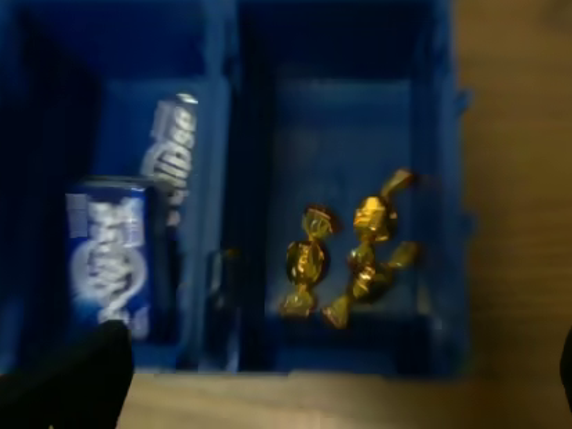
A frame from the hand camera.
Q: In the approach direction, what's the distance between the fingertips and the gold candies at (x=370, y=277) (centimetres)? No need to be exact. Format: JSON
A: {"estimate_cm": 12}
